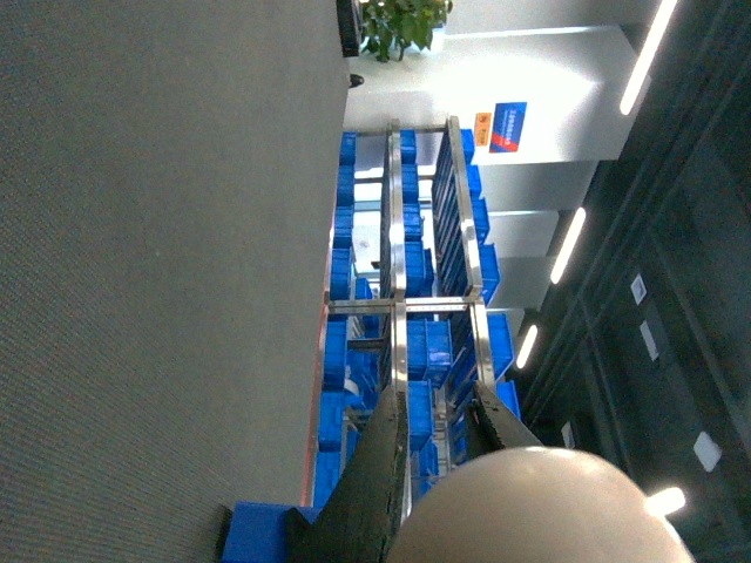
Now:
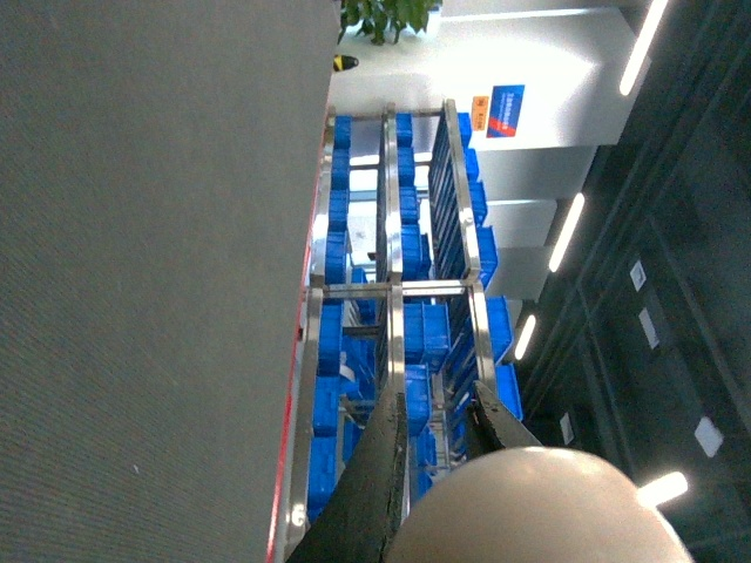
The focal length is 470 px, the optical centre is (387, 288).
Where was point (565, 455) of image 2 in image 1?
on the gripper
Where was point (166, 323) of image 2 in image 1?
[219, 428]
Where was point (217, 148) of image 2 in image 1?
[254, 258]
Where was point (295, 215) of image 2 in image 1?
[311, 278]
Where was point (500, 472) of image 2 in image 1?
on the gripper
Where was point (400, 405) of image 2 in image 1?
on the gripper
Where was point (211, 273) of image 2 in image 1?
[250, 369]
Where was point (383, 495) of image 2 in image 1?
on the gripper
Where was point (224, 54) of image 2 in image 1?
[259, 174]
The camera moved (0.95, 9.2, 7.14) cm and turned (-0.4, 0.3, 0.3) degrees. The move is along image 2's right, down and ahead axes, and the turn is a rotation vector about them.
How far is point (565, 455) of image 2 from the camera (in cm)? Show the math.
In image 1: it moves with the camera, so can't triangulate
Depth ≈ 7.5 cm
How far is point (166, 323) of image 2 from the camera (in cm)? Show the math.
In image 1: (219, 428)
Lens distortion: small
Corrected for the turn = (219, 428) rotated by (0.4, -0.3, -0.3) degrees = (217, 426)
Shift in y = 426 - 323 = 103 px
Pixels from centre = 426 - 288 = 138 px
Depth = (focal length × move down - pixels from centre × move ahead) / shift = (470 × 9.2 - 138 × 7.14) / 103 = (4324 - 985.32) / 103 = 3338.68 / 103 = 32.4 cm
